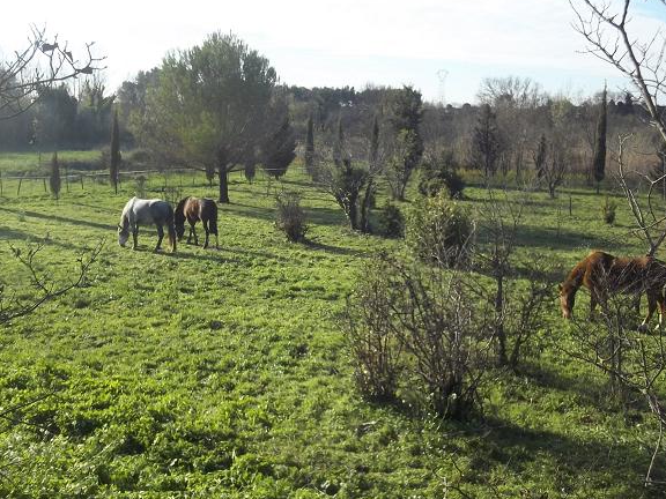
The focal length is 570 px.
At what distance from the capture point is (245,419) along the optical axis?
5.86m

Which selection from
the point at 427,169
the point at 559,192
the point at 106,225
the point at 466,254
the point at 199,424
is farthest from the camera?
the point at 559,192

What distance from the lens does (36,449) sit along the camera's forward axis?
509cm

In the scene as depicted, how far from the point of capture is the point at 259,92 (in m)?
25.6

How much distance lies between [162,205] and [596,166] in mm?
25898

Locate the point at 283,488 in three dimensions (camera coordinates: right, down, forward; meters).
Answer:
(-0.40, 1.95, 4.63)

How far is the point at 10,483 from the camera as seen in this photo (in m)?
4.40

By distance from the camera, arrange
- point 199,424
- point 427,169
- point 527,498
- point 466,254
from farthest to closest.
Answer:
point 427,169
point 466,254
point 199,424
point 527,498

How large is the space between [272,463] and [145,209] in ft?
37.1

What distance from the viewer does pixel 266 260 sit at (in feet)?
44.7

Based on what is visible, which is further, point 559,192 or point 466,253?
point 559,192

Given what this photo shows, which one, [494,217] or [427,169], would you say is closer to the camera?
[494,217]

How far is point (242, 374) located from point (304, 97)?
57069 mm

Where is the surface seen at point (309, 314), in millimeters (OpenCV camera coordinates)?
(-395, 1088, 9460)

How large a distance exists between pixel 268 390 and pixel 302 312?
3.00 meters

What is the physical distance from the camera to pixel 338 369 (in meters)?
7.28

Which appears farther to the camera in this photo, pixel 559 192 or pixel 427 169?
pixel 559 192

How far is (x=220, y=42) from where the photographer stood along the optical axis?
2508 cm

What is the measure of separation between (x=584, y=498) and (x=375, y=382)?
2.38 meters

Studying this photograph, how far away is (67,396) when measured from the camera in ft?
20.1

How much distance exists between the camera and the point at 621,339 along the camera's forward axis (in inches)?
142

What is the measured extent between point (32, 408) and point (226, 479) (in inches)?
93.3

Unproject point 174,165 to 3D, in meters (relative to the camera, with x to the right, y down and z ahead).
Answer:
(-7.25, -3.82, 25.96)
